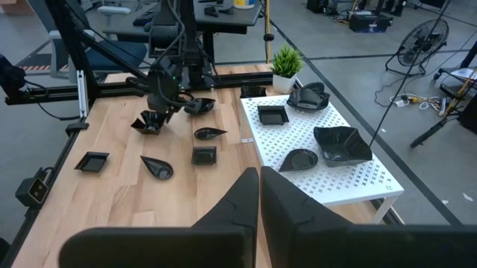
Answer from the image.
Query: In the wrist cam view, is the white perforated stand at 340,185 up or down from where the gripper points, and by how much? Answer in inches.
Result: 6.6 inches down.
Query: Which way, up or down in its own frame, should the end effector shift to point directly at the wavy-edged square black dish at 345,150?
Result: Down.
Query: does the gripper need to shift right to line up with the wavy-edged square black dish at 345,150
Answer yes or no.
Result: Yes.
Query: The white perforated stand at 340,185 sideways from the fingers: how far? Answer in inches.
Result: 6.4 inches to the right.
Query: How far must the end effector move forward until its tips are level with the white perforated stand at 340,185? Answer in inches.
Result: About 10.0 inches.
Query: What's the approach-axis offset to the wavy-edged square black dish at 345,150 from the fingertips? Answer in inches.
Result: About 11.9 inches.
